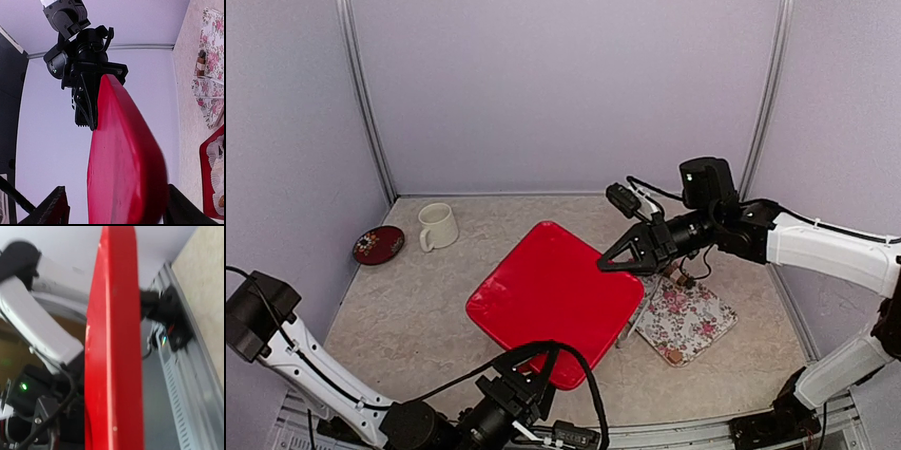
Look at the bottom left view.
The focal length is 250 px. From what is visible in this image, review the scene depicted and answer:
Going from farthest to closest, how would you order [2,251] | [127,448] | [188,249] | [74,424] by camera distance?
[188,249] → [2,251] → [74,424] → [127,448]

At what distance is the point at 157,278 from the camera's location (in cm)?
75.9

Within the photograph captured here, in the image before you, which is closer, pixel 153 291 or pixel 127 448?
pixel 127 448

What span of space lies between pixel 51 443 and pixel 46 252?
0.656 metres

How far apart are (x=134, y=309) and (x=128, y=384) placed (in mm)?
26

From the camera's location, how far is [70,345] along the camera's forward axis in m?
0.404

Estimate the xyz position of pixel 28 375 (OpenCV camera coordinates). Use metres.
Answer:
(-0.125, 0.055, 0.356)

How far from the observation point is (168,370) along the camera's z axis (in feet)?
1.860

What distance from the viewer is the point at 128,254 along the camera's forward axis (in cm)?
9.0

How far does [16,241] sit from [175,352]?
40.9cm

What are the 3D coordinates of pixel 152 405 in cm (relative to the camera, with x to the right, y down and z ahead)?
(9.7, 16.3, 58.2)

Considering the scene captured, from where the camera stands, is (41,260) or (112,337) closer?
(112,337)

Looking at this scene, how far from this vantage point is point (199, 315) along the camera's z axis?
515mm

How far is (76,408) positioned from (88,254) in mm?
566

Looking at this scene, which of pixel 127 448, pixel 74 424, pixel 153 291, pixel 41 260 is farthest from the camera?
pixel 153 291

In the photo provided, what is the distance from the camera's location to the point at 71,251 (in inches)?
28.78

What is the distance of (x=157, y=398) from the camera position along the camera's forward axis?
1.881 ft

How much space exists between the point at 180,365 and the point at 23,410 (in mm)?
337

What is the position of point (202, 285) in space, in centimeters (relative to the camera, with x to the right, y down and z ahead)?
(20.3, -11.8, 52.9)

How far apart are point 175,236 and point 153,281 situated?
6.21 inches

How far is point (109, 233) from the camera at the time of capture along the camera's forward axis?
92mm

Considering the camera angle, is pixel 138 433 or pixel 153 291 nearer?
pixel 138 433

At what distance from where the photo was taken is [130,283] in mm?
88
